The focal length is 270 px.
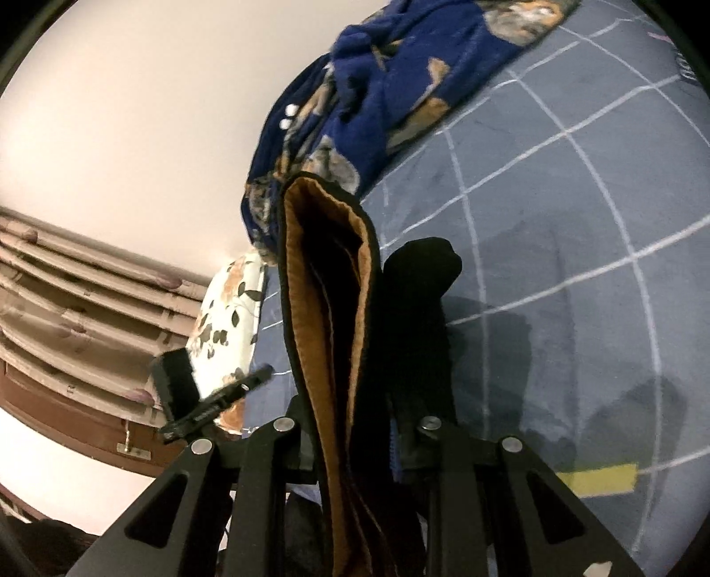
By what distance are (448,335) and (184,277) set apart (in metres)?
1.296

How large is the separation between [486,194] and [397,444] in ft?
0.757

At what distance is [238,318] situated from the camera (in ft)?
2.586

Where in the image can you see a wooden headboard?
(80, 337)

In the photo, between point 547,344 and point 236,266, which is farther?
point 236,266

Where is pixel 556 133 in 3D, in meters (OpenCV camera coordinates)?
(0.177, -0.147, 0.154)

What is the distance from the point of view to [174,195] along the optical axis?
0.701 metres

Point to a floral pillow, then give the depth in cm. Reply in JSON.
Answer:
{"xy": [231, 319], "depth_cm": 80.8}

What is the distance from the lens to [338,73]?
274 mm

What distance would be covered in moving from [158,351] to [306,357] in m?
1.209

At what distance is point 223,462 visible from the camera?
6.5 cm

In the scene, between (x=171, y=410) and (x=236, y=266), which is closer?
(x=171, y=410)

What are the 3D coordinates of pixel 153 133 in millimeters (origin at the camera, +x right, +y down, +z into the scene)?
(-533, -448, 478)

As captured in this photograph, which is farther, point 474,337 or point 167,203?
point 167,203

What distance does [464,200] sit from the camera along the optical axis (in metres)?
0.241

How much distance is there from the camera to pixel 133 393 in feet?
2.713

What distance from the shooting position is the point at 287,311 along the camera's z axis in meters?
0.083

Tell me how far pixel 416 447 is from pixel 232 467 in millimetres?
55

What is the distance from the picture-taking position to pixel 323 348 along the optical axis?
0.290 feet
